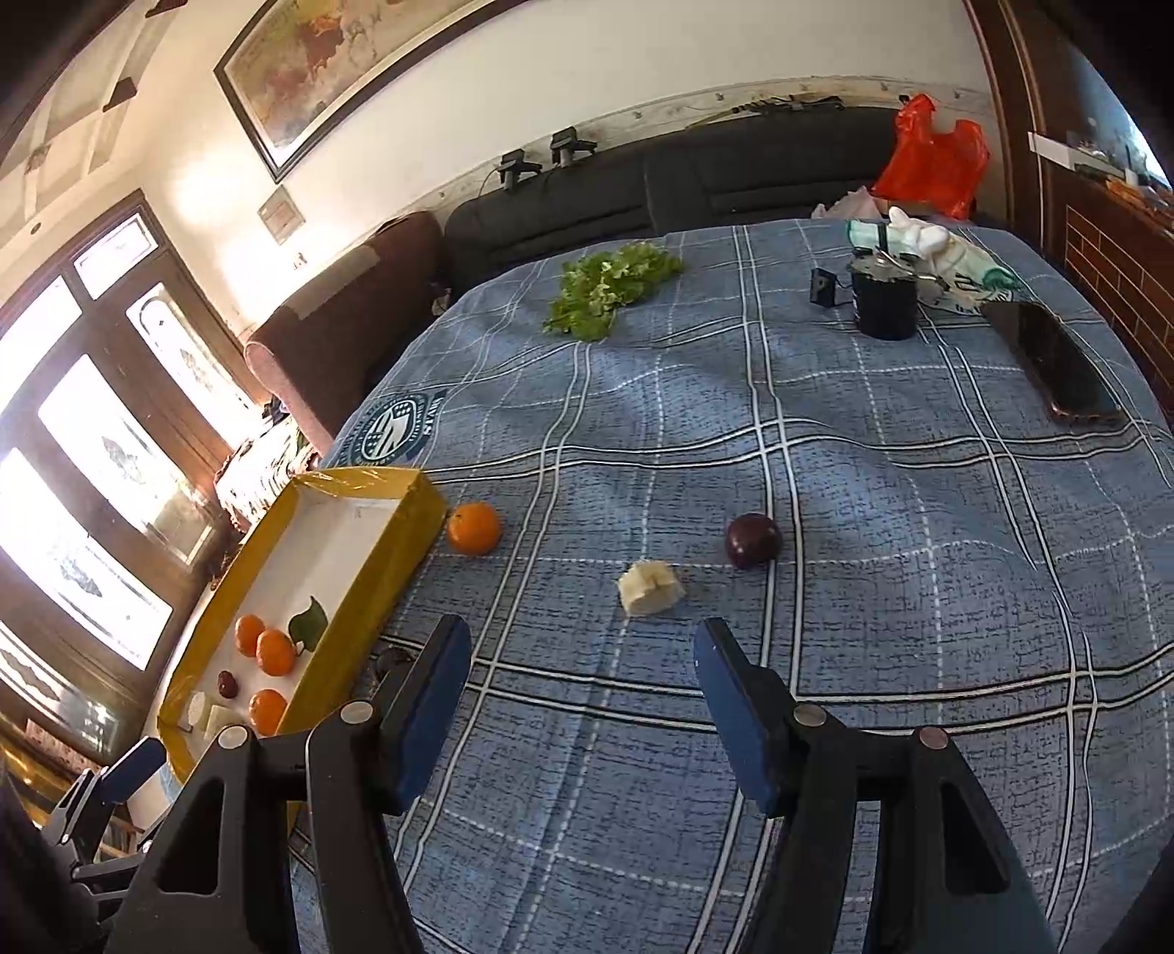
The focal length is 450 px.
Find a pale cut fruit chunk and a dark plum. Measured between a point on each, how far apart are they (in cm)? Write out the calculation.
Pale cut fruit chunk: pixel (650, 588), depth: about 19.9 cm
Dark plum: pixel (754, 540), depth: about 20.3 cm
Gap in the image plane: about 5.5 cm
Depth gap = 20.3 - 19.9 = 0.4 cm
Total distance = sqrt(gap in the image plane^2 + depth gap^2) = sqrt(5.5^2 + 0.4^2) = 5.5 cm
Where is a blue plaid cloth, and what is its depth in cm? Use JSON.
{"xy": [918, 661], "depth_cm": 14.6}
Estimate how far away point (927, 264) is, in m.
0.23
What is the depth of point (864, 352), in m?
0.26
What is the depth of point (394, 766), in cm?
6.3
